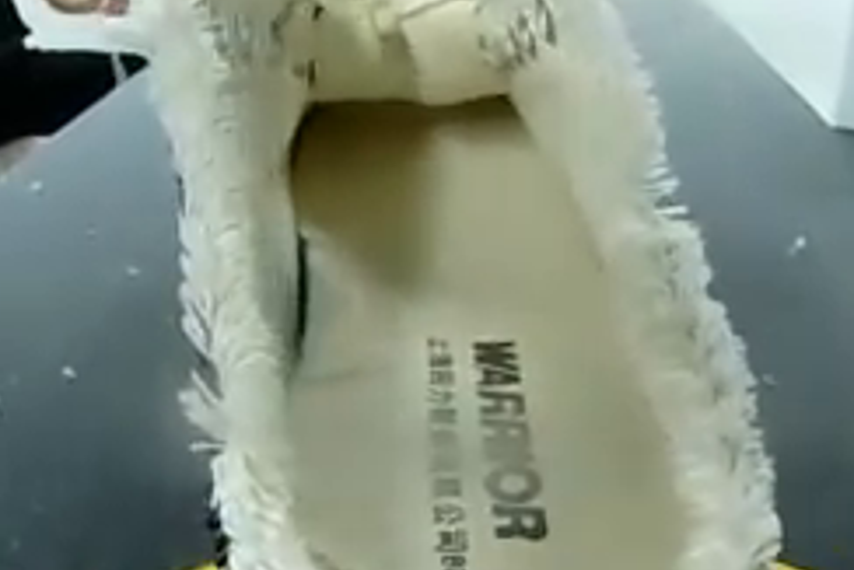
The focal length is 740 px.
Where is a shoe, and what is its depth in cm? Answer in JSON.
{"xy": [470, 400], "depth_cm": 12.9}
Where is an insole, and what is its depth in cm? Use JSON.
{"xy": [491, 522], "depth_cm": 11.3}
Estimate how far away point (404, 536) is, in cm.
11.1
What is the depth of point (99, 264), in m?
0.211
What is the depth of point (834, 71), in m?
0.319
